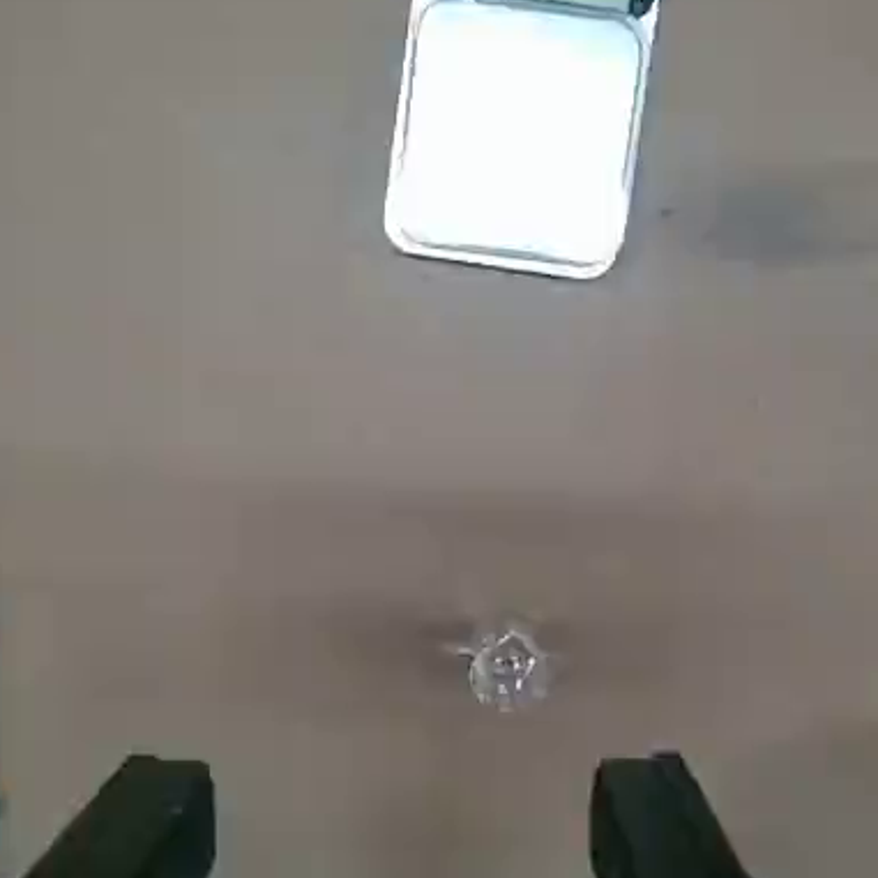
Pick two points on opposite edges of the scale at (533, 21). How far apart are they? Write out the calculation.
Actual span ≈ 14.5 cm
Edge pixels: (403, 78), (641, 109)
Apparent span = √((641 − 403)² + (109 − 78)²) = 240 px
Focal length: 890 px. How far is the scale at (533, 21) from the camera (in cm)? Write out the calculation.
Distance = focal length × actual span ÷ apparent span = 890 × 14.5 ÷ 240 = 53.8 cm
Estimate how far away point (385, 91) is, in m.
0.563
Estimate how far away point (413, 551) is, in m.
0.623
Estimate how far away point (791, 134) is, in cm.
57.1
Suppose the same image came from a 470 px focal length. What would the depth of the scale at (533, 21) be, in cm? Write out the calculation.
Distance = focal length × actual span ÷ apparent span = 470 × 14.5 ÷ 240 = 28.4 cm
